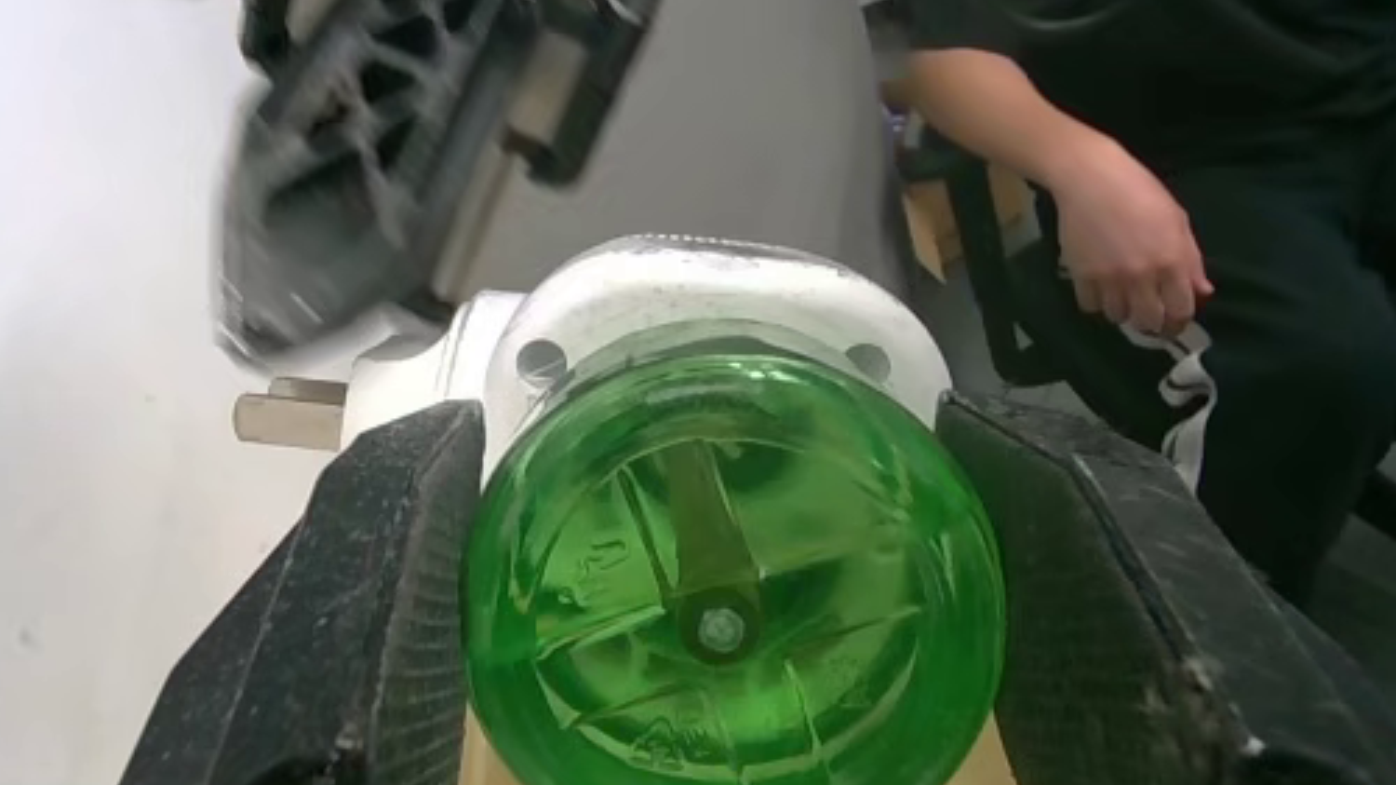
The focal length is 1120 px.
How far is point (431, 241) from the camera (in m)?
0.117
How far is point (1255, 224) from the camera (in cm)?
89.1
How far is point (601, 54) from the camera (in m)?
0.174
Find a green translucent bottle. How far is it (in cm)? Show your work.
Position in the image: (732, 585)
Endpoints: (464, 606), (1000, 606)
Size in the image = 1000 - 464 = 536 px
Real size ≈ 4.0 cm
Distance = focal length · real size / size in the image = 1120 · 4.0 / 536 = 8.4 cm
